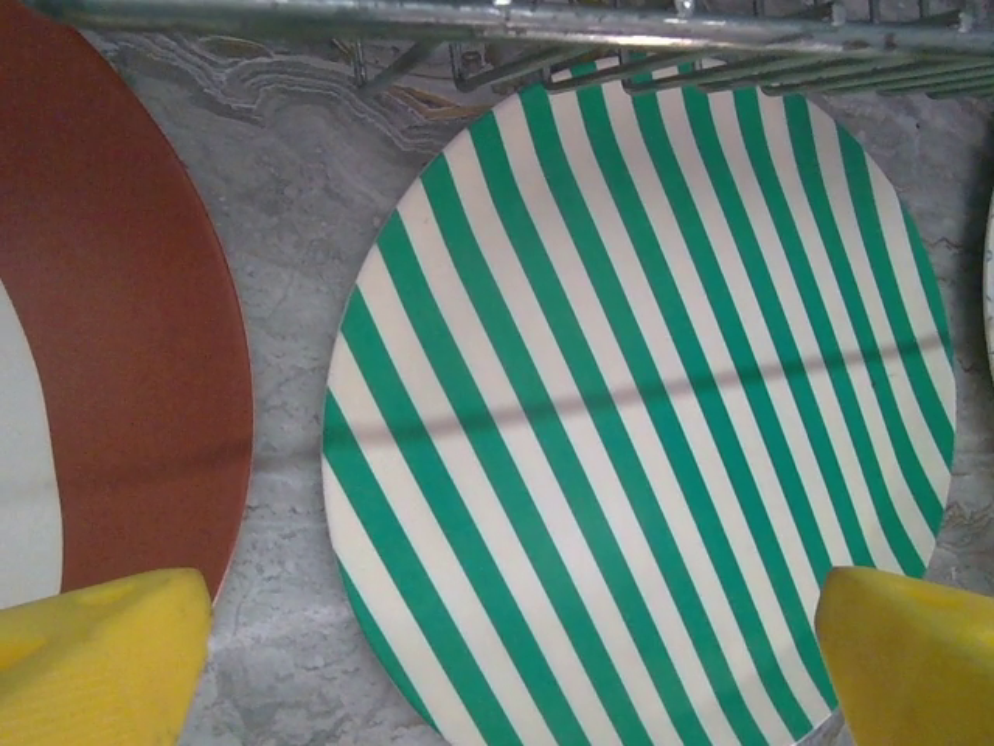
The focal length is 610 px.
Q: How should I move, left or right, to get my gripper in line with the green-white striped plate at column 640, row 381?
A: right
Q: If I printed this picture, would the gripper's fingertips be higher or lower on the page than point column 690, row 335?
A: In the picture, the gripper's fingertips appear lower than point column 690, row 335.
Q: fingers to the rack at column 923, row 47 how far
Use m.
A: 0.122 m away.
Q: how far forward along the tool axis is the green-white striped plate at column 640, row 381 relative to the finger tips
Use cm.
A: About 11.5 cm, forward only.
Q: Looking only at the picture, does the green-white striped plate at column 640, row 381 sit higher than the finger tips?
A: Yes.
